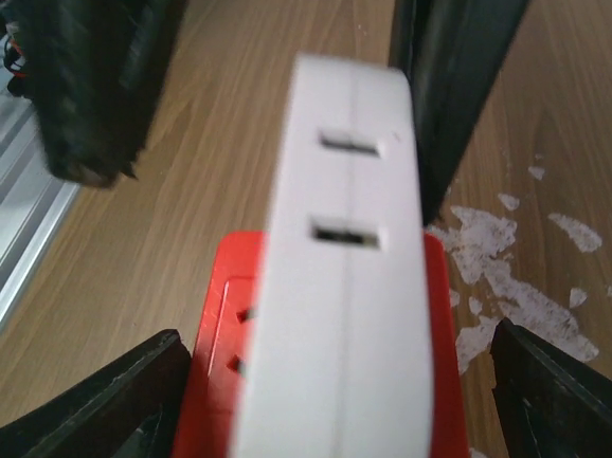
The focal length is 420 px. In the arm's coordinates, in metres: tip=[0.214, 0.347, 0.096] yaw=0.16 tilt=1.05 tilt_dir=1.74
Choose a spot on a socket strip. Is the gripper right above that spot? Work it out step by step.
Socket strip: at (340, 371)
Going straight down, the gripper lands at: (342, 352)
Error right in the image ≈ 0.001 m
Error up in the image ≈ -0.015 m
Image right, in the arm's axes = (cos(yaw), sin(yaw)) = (cos(0.16), sin(0.16)) = (0.987, 0.159)
Image up, in the arm's axes = (-sin(yaw), cos(yaw)) = (-0.159, 0.987)
Move = error right × image right + error up × image up = 0.001 × (0.987, 0.159) + (-0.015) × (-0.159, 0.987) = (0.003, -0.015) m
New position = tip + move = (0.214, 0.347) + (0.003, -0.015) = (0.217, 0.332) m
Distance to move = √(0.003² + (-0.015)²) = 0.015 m
Lined up (within 0.02 m)? 0.015 < 0.02, so yes
